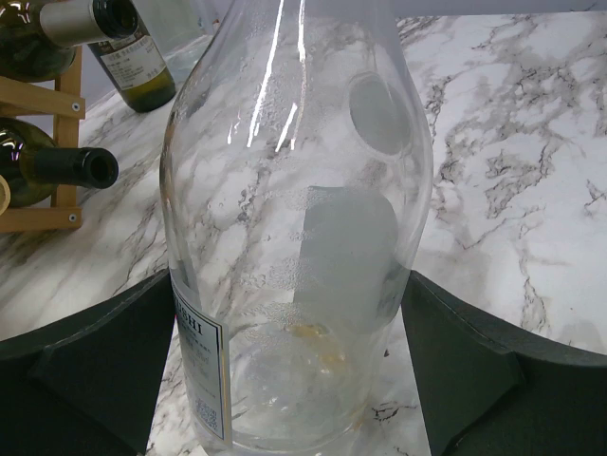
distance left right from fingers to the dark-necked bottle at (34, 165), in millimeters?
Left: 202 mm
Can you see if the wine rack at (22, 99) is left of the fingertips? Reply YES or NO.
YES
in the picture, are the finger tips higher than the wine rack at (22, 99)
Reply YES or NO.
NO
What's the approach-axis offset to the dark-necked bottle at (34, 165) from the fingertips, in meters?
Around 0.14 m
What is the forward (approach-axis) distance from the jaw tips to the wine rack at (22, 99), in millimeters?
Around 200 mm
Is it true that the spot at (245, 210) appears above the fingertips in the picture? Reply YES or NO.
YES
